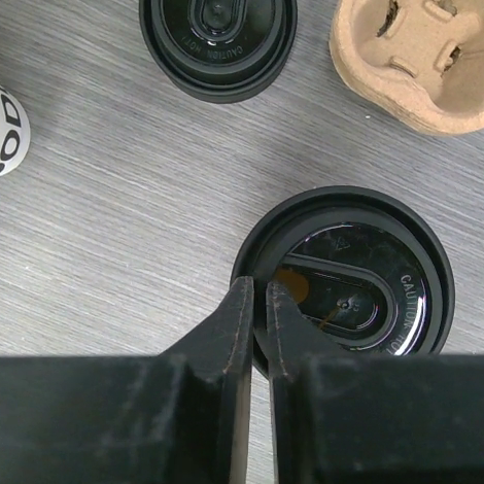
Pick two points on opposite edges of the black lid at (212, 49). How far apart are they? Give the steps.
Real size ≈ 7.9 cm
Opposite edges: (149, 49), (289, 49)
Size in the image = 289 − 149 = 140 px
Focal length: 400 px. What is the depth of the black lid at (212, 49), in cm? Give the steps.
Distance from the camera = focal length × real size ÷ size in the image = 400 × 7.9 ÷ 140 = 22.6 cm
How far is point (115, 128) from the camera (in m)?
0.261
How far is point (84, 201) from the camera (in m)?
0.266
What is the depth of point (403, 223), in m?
0.159
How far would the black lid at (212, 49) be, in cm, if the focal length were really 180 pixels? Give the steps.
Distance from the camera = focal length × real size ÷ size in the image = 180 × 7.9 ÷ 140 = 10.2 cm
